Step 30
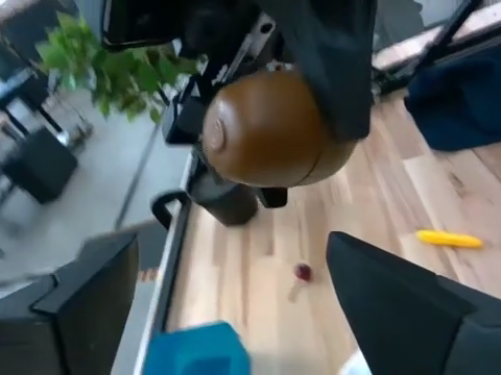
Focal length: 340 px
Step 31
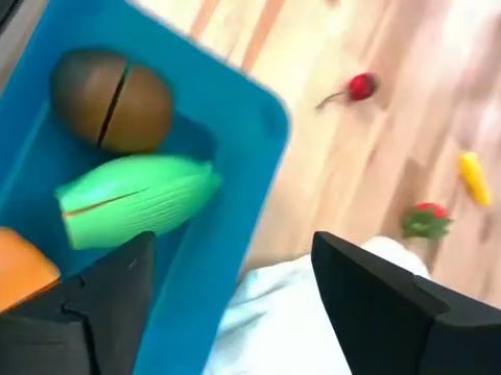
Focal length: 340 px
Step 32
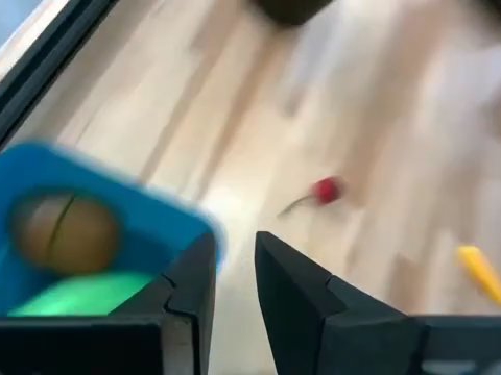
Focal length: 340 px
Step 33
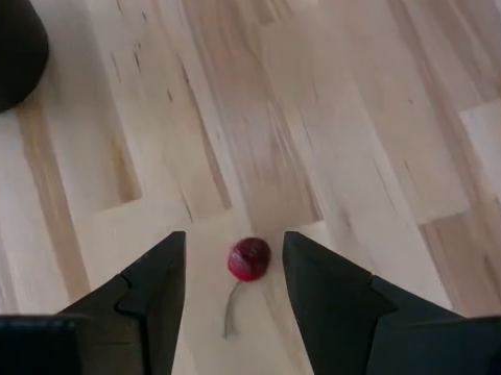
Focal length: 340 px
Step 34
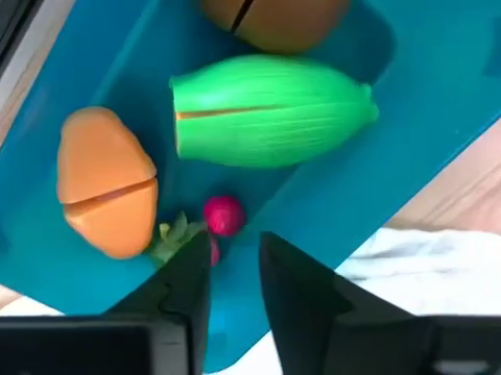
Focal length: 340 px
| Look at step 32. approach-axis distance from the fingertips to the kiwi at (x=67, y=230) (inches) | 3 |
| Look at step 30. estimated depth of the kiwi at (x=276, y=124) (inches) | 5 |
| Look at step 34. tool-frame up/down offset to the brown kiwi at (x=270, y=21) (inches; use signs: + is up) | 3 |
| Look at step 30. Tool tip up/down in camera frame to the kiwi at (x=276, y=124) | up |
